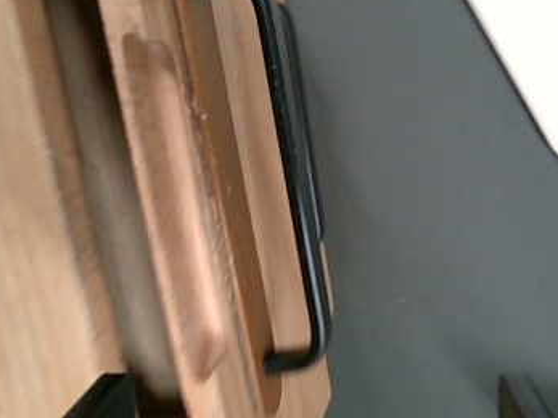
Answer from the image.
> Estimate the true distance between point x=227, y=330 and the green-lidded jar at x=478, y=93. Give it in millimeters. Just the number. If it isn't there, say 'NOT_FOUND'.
NOT_FOUND
> Find the black handle. Give the pixel, then the depth in millimeters. If it isn't there, say 'NOT_FOUND'.
x=290, y=142, 240 millimeters
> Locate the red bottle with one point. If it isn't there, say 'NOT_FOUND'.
NOT_FOUND
